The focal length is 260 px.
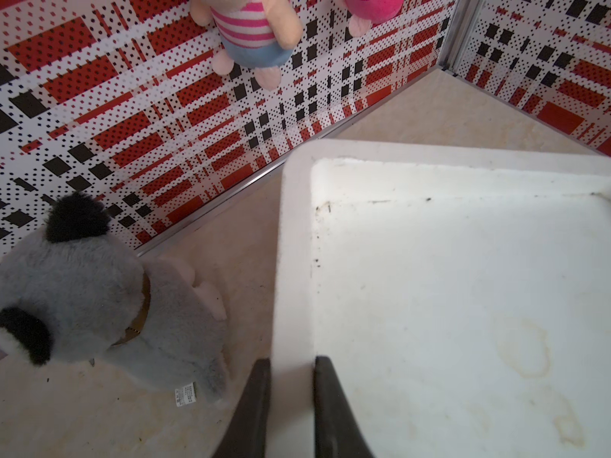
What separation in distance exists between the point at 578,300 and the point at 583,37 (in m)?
0.57

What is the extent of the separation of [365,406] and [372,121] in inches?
20.77

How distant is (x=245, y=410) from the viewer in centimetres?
6.8

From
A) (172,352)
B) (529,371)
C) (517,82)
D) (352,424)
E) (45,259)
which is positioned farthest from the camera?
(517,82)

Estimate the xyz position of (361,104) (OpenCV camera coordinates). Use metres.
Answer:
(0.123, -0.265, 0.588)

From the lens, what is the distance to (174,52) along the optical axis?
30.3 centimetres

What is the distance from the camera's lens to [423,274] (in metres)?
0.14

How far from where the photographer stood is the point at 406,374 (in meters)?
0.12

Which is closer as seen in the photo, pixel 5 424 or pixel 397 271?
pixel 397 271

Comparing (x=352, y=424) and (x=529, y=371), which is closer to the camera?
(x=352, y=424)

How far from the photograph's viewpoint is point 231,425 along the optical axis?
6.3 cm

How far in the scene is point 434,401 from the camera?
0.374ft

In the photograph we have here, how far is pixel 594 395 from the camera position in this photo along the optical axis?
0.12 m

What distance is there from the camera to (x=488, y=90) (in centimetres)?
63.2

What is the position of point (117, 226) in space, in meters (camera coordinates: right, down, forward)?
(-0.321, -0.004, 0.417)

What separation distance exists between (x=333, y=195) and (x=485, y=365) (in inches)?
4.14

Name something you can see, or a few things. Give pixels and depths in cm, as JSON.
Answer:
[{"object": "cabinet", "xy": [294, 258], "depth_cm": 10.9}]

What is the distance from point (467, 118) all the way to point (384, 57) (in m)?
0.20
